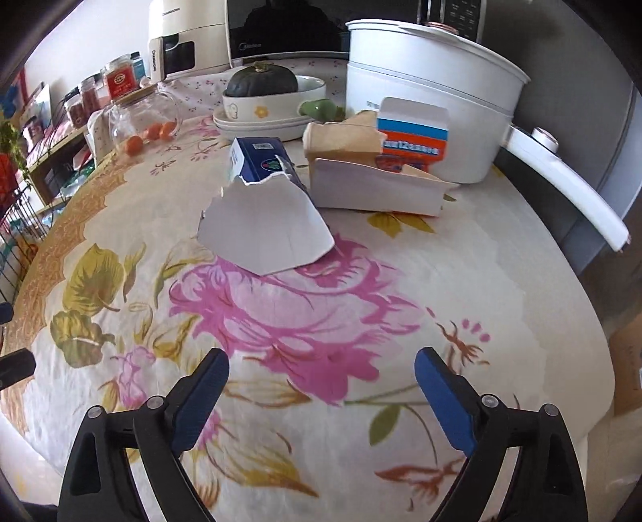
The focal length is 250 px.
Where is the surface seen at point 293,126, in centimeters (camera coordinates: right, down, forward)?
(-3.7, -19.6, 26.4)

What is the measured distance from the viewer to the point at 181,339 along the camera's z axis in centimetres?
14.3

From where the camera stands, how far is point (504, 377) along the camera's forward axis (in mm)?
128

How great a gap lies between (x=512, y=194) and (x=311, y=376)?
0.363 meters

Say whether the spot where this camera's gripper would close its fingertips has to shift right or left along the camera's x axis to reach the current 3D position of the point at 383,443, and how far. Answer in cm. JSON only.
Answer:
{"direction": "right", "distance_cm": 3.2}

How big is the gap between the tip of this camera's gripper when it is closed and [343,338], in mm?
21

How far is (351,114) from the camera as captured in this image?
0.246 m

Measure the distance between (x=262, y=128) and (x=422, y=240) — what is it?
230 mm

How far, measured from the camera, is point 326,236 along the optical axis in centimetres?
16.5

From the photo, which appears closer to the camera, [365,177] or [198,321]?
[198,321]

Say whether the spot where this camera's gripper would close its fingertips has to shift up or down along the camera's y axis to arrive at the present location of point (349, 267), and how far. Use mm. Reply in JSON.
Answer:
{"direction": "up", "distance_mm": 47}

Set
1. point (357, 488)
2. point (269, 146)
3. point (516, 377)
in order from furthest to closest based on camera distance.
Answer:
point (269, 146) → point (516, 377) → point (357, 488)

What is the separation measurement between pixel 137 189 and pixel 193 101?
279mm

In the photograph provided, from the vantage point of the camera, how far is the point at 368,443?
11.1 centimetres

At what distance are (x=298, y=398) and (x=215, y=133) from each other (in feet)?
1.343

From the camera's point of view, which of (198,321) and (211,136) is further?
(211,136)

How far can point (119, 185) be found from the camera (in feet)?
0.850

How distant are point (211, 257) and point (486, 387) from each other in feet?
0.731

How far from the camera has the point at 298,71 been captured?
0.334m

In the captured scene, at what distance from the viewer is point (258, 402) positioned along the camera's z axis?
0.123 m

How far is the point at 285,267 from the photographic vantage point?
0.174m

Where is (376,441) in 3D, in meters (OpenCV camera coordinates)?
(0.029, 0.086, 0.111)

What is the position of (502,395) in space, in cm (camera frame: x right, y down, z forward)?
(12.1, 7.6, 12.1)

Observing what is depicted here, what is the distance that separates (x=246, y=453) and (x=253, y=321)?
0.268 ft

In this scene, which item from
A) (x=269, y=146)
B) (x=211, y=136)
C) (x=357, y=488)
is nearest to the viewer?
(x=357, y=488)

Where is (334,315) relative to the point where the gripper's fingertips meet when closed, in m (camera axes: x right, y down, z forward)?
(0.006, -0.016, 0.027)

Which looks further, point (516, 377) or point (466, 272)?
point (466, 272)
